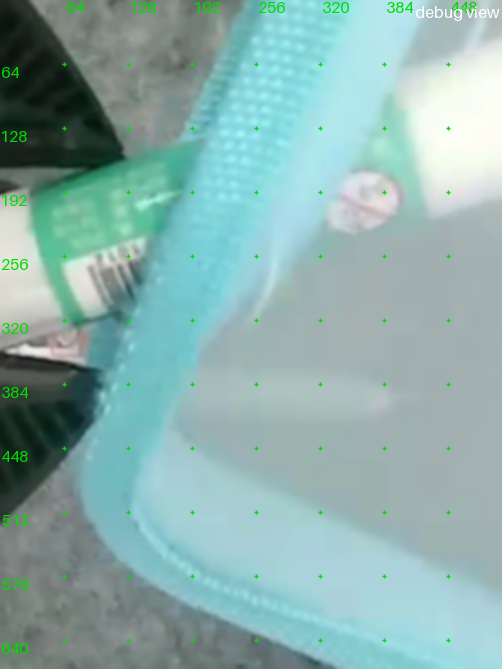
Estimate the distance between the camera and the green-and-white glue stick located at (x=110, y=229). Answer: About 12.7 cm.
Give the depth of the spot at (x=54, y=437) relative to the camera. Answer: About 12.1 cm.
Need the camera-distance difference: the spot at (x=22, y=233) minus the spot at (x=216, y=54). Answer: About -7.9 cm.
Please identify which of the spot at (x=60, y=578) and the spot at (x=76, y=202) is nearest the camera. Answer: The spot at (x=76, y=202).
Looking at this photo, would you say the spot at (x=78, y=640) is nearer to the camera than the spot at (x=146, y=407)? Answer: No.
